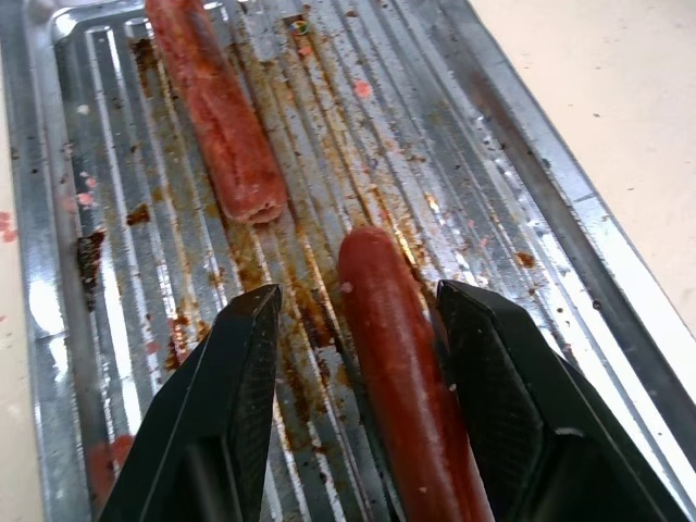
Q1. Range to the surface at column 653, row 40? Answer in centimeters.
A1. 16.0 centimeters

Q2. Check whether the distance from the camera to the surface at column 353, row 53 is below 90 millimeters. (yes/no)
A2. No

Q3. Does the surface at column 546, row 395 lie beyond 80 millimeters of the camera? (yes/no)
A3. No

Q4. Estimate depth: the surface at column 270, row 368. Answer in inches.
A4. 3.7 inches

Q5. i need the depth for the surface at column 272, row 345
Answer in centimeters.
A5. 9.7 centimeters

